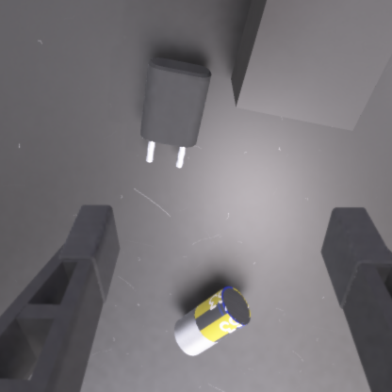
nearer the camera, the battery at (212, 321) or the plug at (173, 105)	The plug.
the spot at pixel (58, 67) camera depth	19.7 centimetres.
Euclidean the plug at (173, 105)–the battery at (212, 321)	18.0 centimetres.
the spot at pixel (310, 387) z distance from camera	40.5 centimetres.
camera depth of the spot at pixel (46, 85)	20.4 centimetres.
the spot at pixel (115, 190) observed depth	24.8 centimetres.
